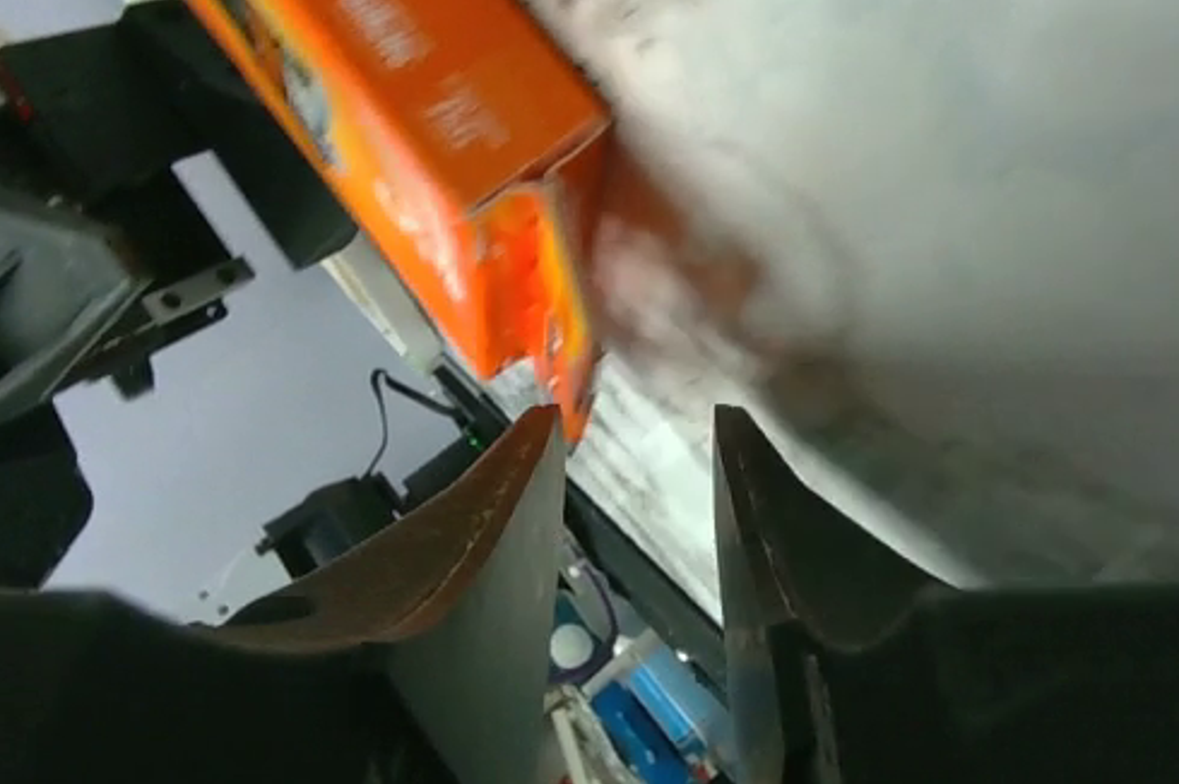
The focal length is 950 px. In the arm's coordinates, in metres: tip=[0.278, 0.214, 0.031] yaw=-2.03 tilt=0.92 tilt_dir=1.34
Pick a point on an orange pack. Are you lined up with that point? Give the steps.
Orange pack: at (446, 119)
Where the gripper would land if it went straight down: (723, 364)
Error right in the image ≈ -0.033 m
Error up in the image ≈ 0.046 m
Image right, in the arm's axes = (cos(yaw), sin(yaw)) = (cos(-2.03), sin(-2.03)) = (-0.443, -0.896)
Image up, in the arm's axes = (-sin(yaw), cos(yaw)) = (0.896, -0.443)
Move = error right × image right + error up × image up = -0.033 × (-0.443, -0.896) + 0.046 × (0.896, -0.443) = (0.056, 0.009) m
Goal = tip + move = (0.278, 0.214) + (0.056, 0.009) = (0.334, 0.223) m
Distance to move = √(0.056² + 0.009²) = 0.057 m
Lined up (within 0.02 m)? 0.057 ≥ 0.02, so no
